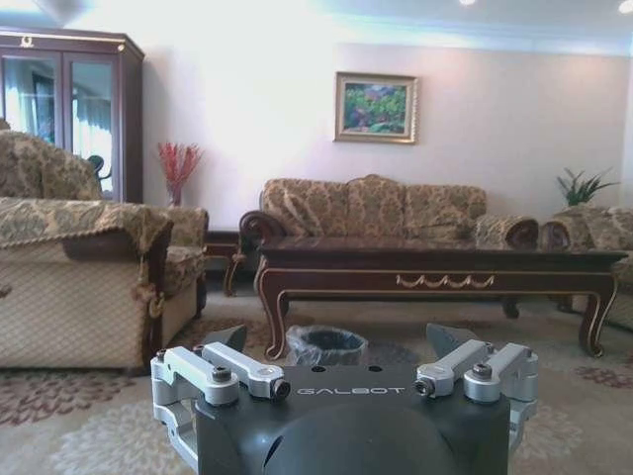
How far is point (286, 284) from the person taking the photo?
1.679 m

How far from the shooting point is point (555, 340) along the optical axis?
2.037m

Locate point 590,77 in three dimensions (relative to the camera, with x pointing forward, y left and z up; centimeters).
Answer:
(377.4, -267.3, 162.3)

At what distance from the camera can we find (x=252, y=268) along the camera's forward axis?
2.882 metres

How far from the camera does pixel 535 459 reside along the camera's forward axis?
1.040 metres

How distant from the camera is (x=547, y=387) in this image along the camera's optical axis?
4.863ft

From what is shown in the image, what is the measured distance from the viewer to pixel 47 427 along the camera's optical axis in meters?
1.125

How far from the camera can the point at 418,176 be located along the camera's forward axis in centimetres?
372.3

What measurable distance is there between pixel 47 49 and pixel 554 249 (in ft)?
12.407

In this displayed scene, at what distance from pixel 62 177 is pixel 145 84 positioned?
2.105 meters

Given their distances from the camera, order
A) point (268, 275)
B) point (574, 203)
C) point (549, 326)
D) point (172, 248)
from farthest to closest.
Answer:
point (574, 203) > point (549, 326) > point (172, 248) > point (268, 275)

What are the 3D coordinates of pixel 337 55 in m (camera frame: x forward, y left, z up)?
(3.600, -0.188, 1.742)

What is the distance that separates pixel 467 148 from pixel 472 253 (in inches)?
93.21

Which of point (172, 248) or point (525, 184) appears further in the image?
point (525, 184)

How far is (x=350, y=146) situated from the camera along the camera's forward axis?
12.019 ft

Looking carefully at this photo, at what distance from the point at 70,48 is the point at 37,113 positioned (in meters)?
0.585

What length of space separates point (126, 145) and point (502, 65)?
351.2cm

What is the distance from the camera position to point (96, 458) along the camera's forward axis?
0.993 m

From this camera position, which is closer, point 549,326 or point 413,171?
point 549,326

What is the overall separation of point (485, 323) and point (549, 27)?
3.070 meters

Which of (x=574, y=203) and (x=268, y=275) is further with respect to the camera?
(x=574, y=203)

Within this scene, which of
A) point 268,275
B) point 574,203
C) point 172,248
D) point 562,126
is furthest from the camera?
point 562,126

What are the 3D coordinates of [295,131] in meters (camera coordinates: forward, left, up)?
(3.619, 0.207, 1.045)
